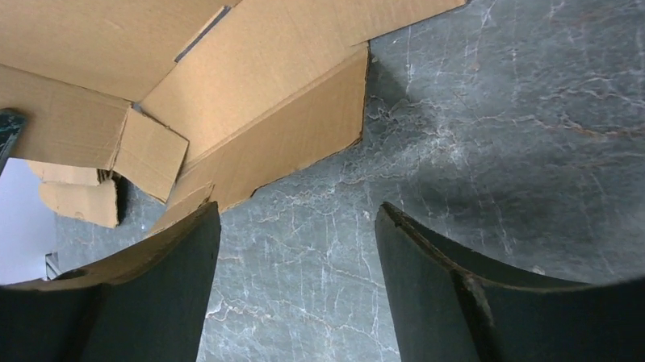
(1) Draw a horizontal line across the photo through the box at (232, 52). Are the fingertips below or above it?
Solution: below
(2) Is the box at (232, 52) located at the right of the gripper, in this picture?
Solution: no
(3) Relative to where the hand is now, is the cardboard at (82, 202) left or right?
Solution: left
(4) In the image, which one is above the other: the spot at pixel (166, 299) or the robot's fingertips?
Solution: the robot's fingertips
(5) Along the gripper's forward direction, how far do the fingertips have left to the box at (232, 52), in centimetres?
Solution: 10.4cm
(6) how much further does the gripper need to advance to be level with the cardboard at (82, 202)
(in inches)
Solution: 7.1in
